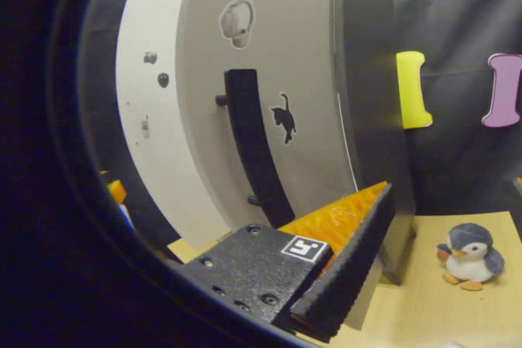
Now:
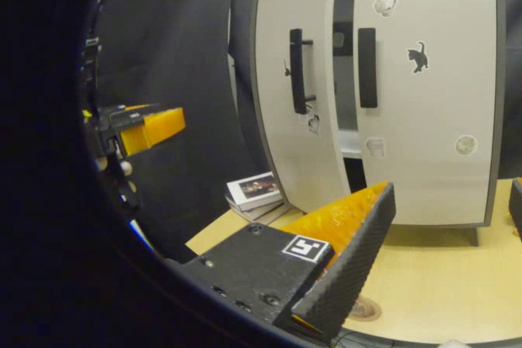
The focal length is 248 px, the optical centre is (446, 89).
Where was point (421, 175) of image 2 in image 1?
hidden
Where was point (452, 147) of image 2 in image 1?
hidden
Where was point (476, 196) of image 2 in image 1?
hidden
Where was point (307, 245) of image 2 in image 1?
on the gripper
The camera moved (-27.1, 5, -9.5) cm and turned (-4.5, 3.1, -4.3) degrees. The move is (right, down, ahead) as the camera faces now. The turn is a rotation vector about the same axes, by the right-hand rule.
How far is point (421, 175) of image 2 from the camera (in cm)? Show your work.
Match in image 1: hidden, so can't triangulate
Depth by eye ≈ 47.4 cm
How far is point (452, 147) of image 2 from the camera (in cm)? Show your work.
Match in image 1: hidden, so can't triangulate
Depth by eye ≈ 46.7 cm
